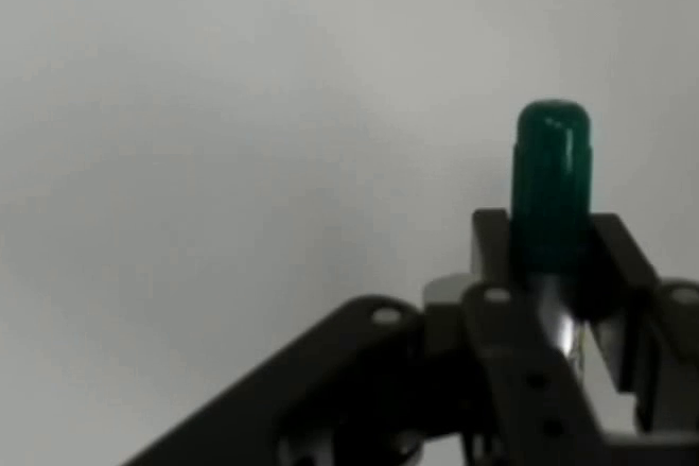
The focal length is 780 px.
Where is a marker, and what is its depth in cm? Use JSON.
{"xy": [551, 164], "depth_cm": 15.6}
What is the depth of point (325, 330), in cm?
11.7
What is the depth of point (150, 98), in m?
0.23
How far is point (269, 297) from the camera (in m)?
0.23
